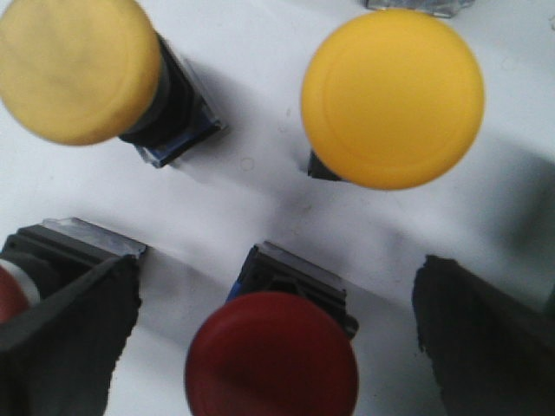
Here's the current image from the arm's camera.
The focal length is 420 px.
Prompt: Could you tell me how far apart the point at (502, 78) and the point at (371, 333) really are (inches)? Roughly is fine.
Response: 4

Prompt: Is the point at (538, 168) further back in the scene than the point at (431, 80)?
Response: yes

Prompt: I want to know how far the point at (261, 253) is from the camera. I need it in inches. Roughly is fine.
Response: 6

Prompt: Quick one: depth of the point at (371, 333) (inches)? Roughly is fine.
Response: 6

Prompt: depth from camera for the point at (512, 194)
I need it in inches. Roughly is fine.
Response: 6

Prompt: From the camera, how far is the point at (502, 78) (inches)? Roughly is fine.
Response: 6

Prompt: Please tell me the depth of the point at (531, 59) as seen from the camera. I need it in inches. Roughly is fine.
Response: 6

